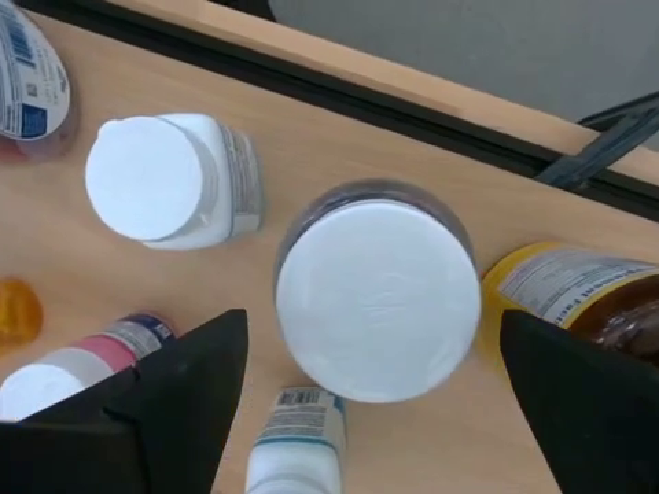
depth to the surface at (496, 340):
18.7 centimeters
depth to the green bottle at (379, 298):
10.6 centimeters
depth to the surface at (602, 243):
21.4 centimeters
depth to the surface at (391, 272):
10.5 centimeters
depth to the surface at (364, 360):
10.7 centimeters
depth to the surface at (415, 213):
10.4 centimeters
